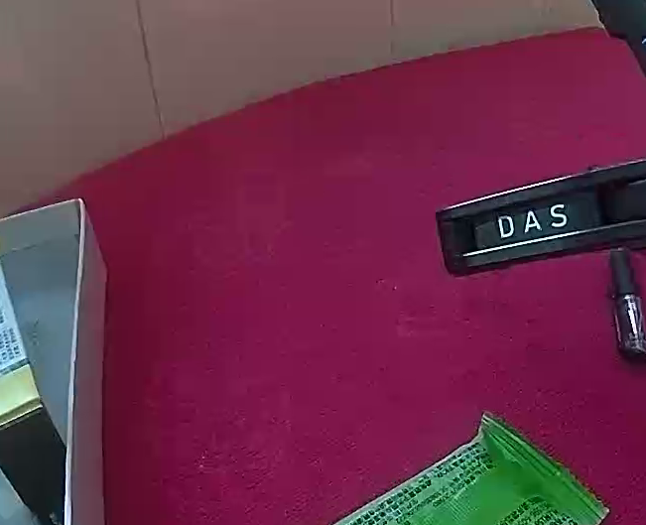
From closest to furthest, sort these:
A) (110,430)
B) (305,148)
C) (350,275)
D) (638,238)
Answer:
(638,238) → (110,430) → (350,275) → (305,148)

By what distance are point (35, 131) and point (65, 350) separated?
17.1 cm

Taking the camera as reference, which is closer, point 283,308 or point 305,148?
point 283,308

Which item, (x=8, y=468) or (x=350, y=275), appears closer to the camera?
(x=8, y=468)

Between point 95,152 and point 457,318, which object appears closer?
point 457,318

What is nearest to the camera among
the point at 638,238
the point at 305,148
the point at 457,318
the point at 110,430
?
the point at 638,238

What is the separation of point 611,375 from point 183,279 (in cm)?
18.5

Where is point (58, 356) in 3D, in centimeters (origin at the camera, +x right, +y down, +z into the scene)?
(-11.0, 3.4, 23.4)

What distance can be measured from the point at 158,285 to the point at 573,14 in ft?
1.721

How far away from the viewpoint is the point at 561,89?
1.384ft

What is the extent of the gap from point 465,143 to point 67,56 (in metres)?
0.243

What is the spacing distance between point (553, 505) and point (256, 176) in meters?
0.240

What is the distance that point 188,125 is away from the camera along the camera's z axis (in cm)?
40.1

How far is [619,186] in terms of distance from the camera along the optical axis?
0.134m

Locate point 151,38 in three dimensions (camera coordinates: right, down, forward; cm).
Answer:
(-10.9, -14.4, 35.7)

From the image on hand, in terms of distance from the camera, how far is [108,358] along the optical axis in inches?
9.28

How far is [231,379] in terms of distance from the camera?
22.1cm

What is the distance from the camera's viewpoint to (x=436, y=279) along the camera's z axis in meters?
0.256

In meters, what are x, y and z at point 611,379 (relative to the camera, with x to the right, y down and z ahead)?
(0.107, 0.041, 0.205)

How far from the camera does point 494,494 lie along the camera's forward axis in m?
0.161

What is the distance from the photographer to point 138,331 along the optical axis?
24.7 cm

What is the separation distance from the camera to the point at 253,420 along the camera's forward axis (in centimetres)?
20.5

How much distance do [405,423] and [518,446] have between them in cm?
4.0
